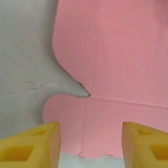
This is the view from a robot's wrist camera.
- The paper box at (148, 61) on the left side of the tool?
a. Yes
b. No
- b.
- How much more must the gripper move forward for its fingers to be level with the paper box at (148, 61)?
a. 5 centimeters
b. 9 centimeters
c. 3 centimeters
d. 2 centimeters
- b.
